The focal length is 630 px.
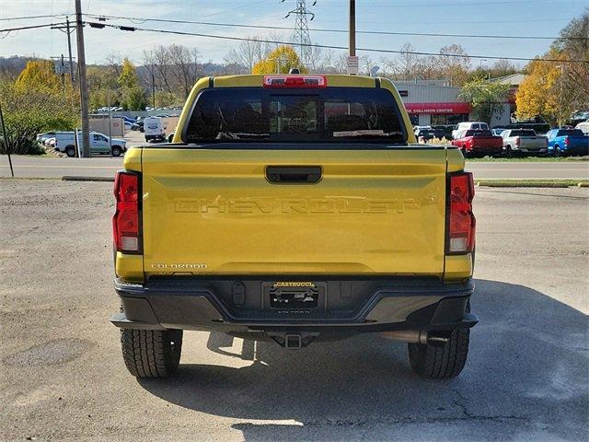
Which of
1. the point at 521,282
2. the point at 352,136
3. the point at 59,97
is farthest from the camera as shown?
the point at 59,97

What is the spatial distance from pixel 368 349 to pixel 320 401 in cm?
113

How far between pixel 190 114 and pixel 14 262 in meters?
4.55

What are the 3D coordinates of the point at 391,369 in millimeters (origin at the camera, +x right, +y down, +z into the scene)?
(732, 1120, 4785)

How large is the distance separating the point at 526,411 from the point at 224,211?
232 centimetres

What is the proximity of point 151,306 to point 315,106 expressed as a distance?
230 cm

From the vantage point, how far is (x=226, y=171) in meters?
3.54

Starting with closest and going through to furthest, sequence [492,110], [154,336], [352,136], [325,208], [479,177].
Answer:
[325,208] < [154,336] < [352,136] < [479,177] < [492,110]

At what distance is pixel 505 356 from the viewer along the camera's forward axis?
503 cm

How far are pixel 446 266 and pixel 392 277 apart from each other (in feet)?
1.04

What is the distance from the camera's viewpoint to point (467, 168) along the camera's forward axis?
23531mm

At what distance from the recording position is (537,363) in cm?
491

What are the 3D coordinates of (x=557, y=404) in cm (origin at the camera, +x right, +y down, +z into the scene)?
(172, 120, 415)

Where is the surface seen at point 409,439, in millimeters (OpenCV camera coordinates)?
(664, 1256, 3646)

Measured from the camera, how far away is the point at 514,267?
8211mm

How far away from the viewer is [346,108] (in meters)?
5.21

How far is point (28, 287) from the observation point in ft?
23.3

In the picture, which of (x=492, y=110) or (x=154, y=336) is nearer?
(x=154, y=336)

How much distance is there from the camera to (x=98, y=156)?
41250 millimetres

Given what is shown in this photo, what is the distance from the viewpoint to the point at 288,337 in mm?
3705

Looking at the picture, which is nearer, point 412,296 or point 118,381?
point 412,296

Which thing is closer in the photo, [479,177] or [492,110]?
[479,177]

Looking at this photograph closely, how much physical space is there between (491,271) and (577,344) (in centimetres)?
272
